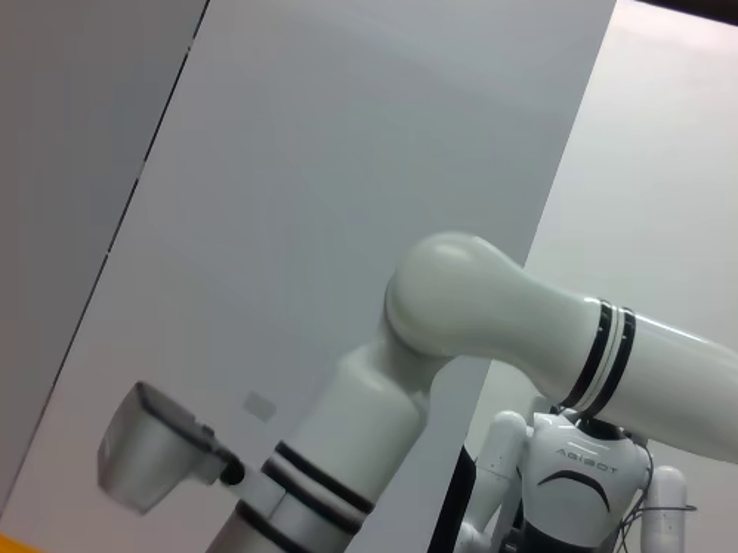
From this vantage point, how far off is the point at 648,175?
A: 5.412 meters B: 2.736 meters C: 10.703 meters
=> B
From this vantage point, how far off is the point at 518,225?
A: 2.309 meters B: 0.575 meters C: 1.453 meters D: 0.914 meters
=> D
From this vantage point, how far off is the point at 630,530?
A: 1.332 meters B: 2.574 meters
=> B
